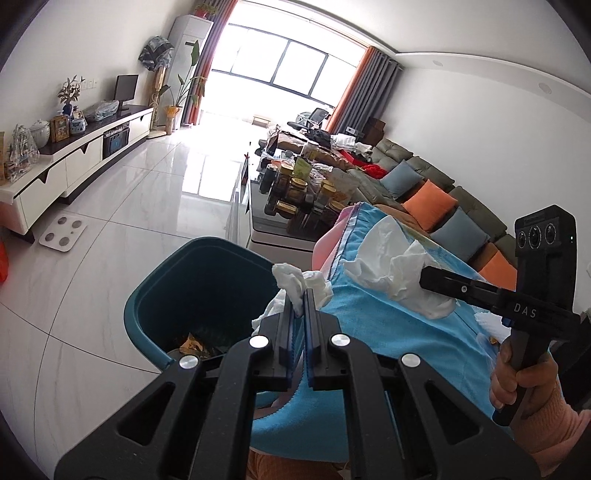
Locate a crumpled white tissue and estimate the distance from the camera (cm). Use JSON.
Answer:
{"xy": [301, 283], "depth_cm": 12.5}

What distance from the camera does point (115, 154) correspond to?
138.4 centimetres

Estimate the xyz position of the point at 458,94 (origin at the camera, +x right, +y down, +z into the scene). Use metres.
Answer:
(2.030, -1.831, 1.898)

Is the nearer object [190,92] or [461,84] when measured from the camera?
[461,84]

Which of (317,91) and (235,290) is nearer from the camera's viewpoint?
(235,290)

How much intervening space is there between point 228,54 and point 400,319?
16.613 feet

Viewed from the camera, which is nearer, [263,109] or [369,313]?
[369,313]

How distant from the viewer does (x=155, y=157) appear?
182.6 centimetres

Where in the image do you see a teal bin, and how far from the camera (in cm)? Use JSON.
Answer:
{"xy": [148, 314], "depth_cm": 21.3}

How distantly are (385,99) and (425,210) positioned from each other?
2.580 meters

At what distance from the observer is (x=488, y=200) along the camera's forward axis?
1588 millimetres

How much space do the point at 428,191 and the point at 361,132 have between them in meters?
2.049

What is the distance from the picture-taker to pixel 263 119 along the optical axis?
426.5 centimetres

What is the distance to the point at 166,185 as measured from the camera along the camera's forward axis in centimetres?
155.8

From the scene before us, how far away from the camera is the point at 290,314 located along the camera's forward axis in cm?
10.3

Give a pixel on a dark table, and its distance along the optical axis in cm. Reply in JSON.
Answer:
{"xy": [259, 222], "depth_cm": 91.5}

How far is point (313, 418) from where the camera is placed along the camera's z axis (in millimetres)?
133

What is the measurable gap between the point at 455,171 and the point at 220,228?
7.889 ft

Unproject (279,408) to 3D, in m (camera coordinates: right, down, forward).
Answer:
(-0.016, 0.147, 0.155)

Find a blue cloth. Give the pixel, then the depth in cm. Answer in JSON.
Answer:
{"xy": [388, 325], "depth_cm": 23.7}

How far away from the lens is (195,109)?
278.3 cm
